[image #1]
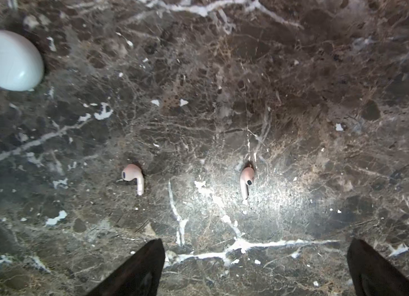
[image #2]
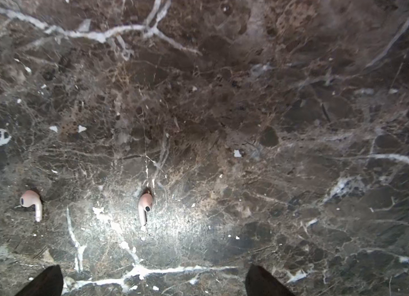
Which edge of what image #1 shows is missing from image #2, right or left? left
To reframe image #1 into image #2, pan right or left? right
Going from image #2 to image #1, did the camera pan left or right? left
